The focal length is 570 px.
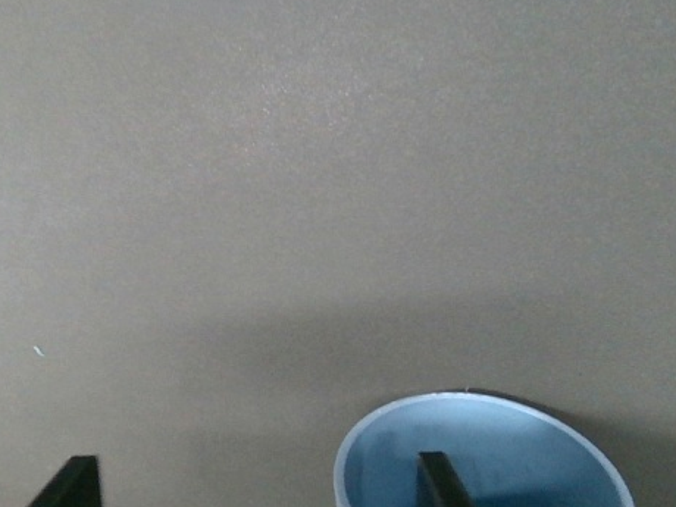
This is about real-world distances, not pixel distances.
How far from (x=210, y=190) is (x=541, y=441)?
0.156 m

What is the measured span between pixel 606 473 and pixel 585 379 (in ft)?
0.094

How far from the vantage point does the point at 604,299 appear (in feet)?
0.578

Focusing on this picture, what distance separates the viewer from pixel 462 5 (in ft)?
0.595

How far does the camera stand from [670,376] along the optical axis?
0.563ft

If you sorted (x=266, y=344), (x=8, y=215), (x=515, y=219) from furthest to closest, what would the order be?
(x=8, y=215), (x=266, y=344), (x=515, y=219)

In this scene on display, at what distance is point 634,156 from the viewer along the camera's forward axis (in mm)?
167

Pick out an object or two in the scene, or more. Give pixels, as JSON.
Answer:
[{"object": "pale-blue cup", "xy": [488, 504]}]

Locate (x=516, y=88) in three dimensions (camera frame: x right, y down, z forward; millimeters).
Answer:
(54, -50, 178)

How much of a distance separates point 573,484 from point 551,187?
91 millimetres

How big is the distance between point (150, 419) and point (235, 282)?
0.097 m

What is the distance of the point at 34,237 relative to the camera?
0.297 meters

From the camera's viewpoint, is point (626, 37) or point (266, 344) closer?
point (626, 37)

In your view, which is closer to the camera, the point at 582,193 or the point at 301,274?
the point at 582,193

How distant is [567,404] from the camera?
18.6 cm

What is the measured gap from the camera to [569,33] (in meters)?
0.170

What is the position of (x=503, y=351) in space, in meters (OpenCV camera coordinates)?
(0.055, 0.033, 0.193)

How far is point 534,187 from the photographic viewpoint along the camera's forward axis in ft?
0.592
